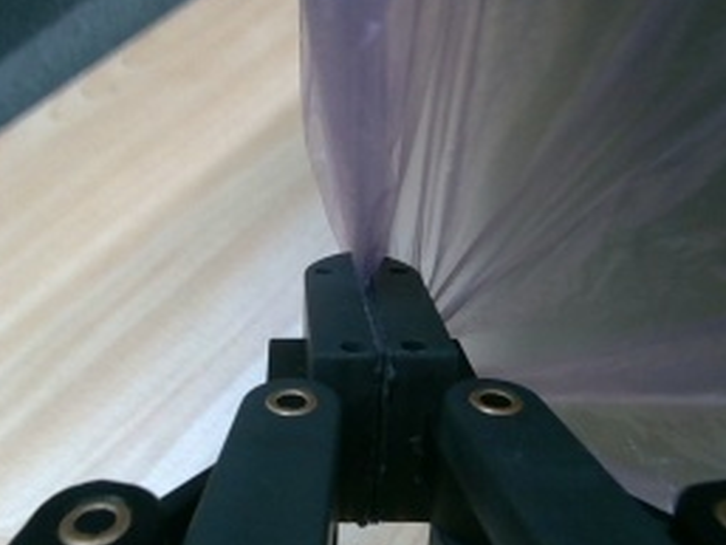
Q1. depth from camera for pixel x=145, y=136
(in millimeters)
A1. ~280 millimeters

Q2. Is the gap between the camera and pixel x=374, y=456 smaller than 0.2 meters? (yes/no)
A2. yes

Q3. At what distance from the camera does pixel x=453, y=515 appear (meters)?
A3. ~0.081 meters

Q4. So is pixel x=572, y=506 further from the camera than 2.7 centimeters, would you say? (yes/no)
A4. yes

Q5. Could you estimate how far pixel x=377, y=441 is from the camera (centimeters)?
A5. ~8.7 centimeters

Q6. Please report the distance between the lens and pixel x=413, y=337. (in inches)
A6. ~3.6 inches

